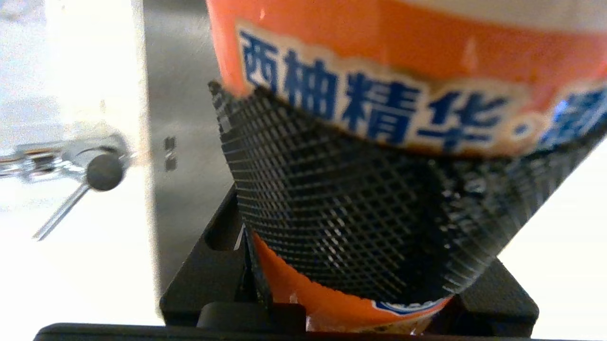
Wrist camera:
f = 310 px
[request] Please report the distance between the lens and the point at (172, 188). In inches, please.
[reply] approx. 18.2 inches
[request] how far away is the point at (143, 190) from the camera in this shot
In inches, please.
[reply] approx. 17.4 inches
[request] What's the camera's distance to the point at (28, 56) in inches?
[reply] approx. 14.6 inches
